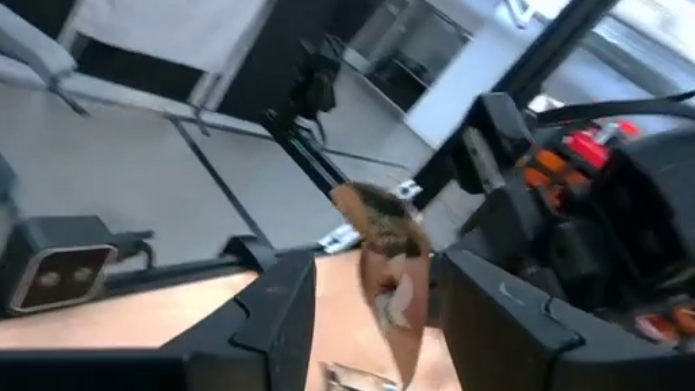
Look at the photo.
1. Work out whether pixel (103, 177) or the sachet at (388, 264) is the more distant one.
pixel (103, 177)
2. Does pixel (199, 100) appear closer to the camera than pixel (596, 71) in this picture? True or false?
true
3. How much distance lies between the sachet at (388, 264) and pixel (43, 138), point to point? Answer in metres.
1.80
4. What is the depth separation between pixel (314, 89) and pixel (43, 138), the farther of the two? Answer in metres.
0.89
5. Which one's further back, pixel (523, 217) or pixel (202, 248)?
pixel (202, 248)
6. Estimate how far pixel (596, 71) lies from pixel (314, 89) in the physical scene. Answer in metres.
4.56
